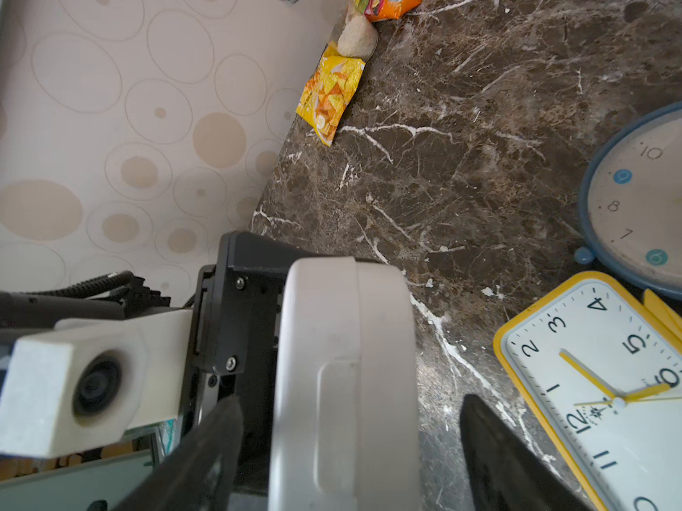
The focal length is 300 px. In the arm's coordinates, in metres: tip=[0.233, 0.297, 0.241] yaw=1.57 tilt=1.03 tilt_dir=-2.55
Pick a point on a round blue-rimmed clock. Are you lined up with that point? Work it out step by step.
Round blue-rimmed clock: pixel (678, 195)
Going straight down, the gripper lands at: (520, 377)
Offset right in the picture: about 0.110 m
Offset up in the picture: about 0.110 m
Picture right, in the arm's axes = (cos(yaw), sin(yaw)) = (cos(1.57), sin(1.57)) = (0.001, 1.000)
Picture up, in the arm's axes = (-sin(yaw), cos(yaw)) = (-1.000, 0.001)
Move = offset right * picture right + offset up * picture up = 0.110 * (0.001, 1.000) + 0.110 * (-1.000, 0.001) = (-0.110, 0.110) m
New position = tip + move = (0.233, 0.297) + (-0.110, 0.110) = (0.123, 0.407) m
Distance to move = sqrt((-0.110)^2 + 0.110^2) = 0.156 m
Lined up (within 0.02 m)? 0.156 >= 0.02, so no
